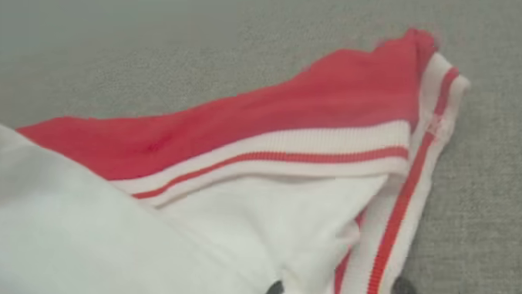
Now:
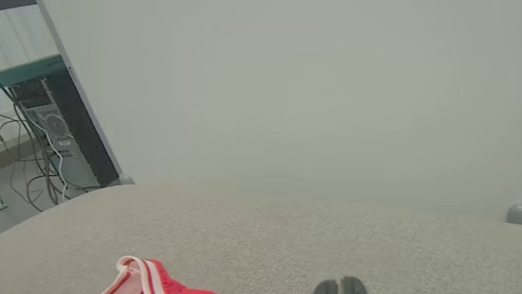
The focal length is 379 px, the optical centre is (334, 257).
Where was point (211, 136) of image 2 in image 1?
[13, 15]
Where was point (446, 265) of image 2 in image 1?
[245, 21]
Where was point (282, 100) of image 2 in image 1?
out of view
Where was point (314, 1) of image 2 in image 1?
out of view
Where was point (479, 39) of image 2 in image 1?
out of view
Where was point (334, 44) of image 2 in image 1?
out of view
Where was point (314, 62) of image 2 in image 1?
out of view
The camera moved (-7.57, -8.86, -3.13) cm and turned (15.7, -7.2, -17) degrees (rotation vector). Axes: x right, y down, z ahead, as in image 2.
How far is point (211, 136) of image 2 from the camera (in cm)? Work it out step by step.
Match in image 1: (13, 15)
Lens distortion: too large to triangulate
Depth by eye ≈ 79.1 cm
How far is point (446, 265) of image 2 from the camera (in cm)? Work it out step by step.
Match in image 1: (245, 21)
Lens distortion: small
With the camera's turn undone = (245, 21) rotated by (-15.7, 7.2, 17) degrees = (350, 141)
Disparity in y = 141 − 265 = -124 px
Pixels from centre = 141 − 257 = -116 px
Depth = (focal length × move down − pixels from centre × move ahead) ÷ disparity = (379 × (-8.86) − (-116) × (-3.13)) ÷ (-124) = (-3357.94 − 363.08) ÷ (-124) = -3721.02 ÷ (-124) = 30.0 cm
